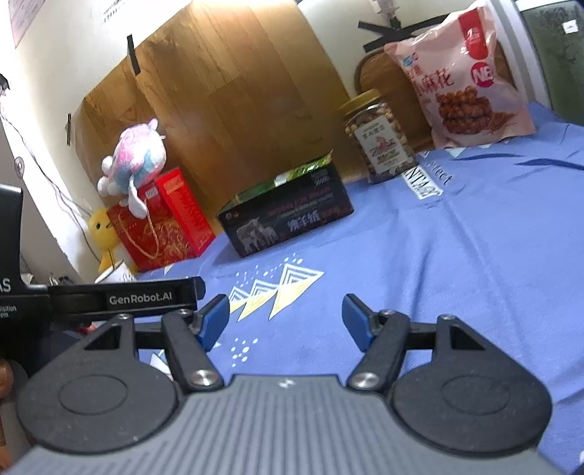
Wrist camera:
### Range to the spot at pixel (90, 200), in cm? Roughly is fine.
About 70 cm

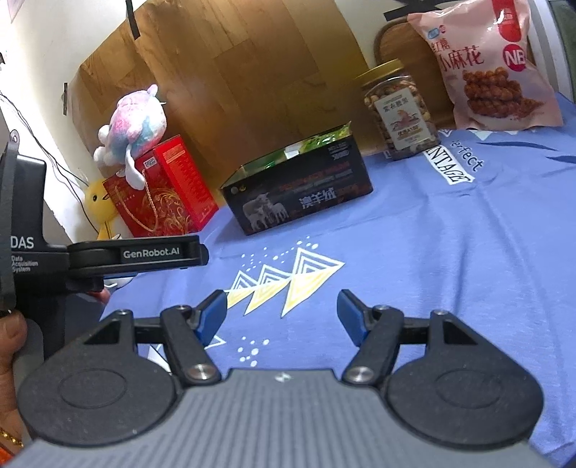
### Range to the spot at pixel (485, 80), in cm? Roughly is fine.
About 27 cm

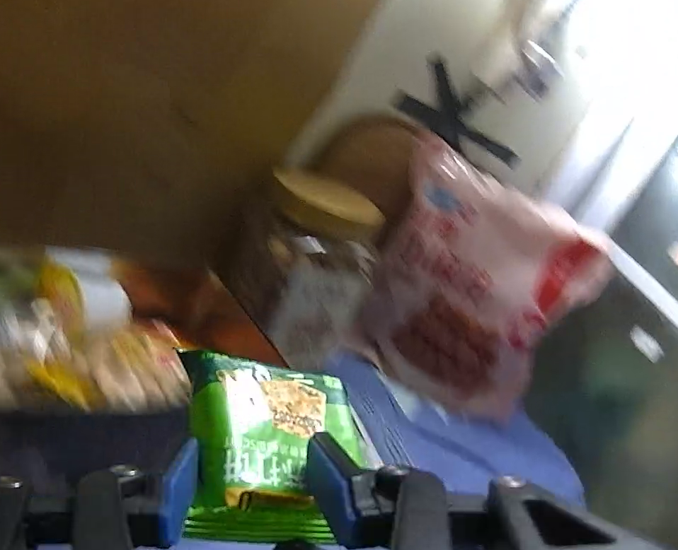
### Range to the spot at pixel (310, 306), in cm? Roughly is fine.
About 41 cm

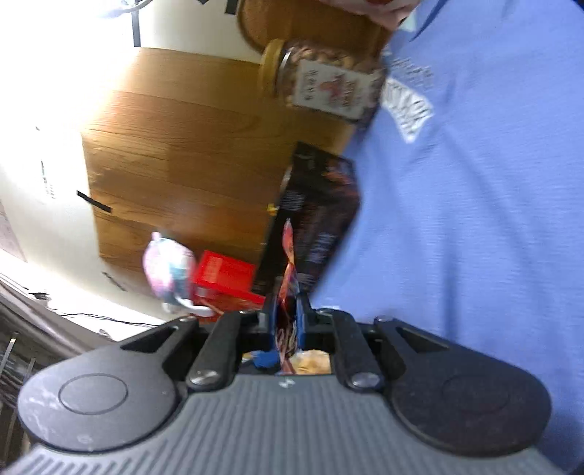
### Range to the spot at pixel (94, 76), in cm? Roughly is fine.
About 38 cm

